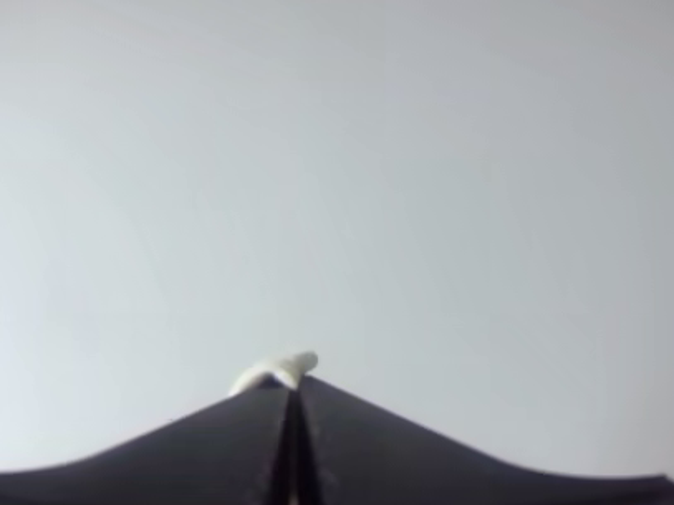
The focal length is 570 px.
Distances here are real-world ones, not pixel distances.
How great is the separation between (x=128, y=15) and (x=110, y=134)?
0.17 metres

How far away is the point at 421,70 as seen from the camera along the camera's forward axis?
58.0cm

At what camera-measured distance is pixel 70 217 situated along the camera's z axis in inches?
21.08

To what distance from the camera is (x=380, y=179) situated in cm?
54.5

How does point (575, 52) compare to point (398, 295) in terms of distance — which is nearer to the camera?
point (398, 295)

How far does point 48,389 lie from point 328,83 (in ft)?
1.37

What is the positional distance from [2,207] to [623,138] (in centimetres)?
67.9

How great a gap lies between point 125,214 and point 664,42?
26.30 inches

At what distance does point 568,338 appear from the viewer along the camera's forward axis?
0.50 m

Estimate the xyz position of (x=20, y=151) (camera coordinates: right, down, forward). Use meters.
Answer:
(-0.349, -0.112, 0.558)

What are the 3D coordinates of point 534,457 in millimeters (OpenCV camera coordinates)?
(179, 184, 470)

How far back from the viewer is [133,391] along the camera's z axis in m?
0.49

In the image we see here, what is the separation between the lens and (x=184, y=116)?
56.6 centimetres

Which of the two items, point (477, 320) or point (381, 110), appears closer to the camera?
point (477, 320)

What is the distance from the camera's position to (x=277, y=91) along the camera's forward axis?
573 mm

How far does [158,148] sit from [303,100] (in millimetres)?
157

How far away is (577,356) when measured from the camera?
0.50 meters

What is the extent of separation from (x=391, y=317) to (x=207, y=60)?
33.6 cm

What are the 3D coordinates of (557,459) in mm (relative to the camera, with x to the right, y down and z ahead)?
(202, 187, 469)

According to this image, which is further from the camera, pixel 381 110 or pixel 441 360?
pixel 381 110

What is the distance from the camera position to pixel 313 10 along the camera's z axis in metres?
0.60
